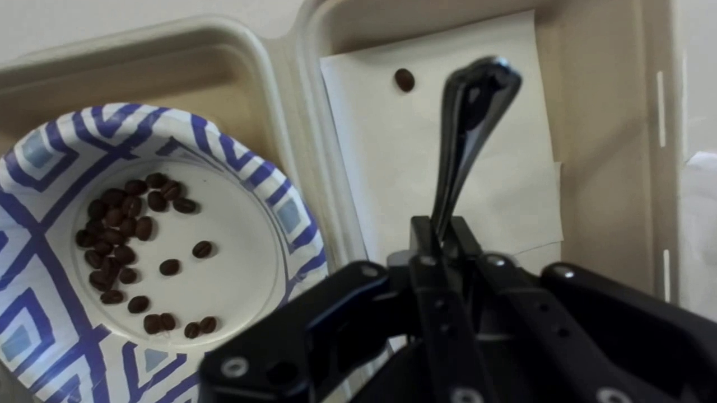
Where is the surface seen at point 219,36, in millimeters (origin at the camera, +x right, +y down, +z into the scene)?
(-58, -68, 167)

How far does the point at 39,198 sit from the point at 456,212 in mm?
201

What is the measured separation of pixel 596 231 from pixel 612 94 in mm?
75

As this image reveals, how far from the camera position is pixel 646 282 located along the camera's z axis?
221mm

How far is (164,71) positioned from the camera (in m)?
0.183

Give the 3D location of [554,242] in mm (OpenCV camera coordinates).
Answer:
(111, 22, 236)

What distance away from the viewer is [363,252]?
0.225 meters

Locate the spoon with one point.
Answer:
(452, 136)

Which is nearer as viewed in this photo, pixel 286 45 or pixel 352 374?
pixel 352 374

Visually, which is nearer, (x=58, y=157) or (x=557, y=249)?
(x=58, y=157)

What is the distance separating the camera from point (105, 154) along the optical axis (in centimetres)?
18.2

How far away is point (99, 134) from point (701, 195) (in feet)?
1.024

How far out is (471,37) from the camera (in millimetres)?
204

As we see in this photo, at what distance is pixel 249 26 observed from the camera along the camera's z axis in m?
0.198

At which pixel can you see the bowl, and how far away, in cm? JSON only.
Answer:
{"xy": [236, 241], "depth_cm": 21.0}

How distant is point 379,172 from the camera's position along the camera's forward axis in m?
0.217

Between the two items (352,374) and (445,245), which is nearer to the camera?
(352,374)

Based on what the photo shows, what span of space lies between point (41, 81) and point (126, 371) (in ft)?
0.484

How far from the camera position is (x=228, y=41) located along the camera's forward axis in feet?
0.557
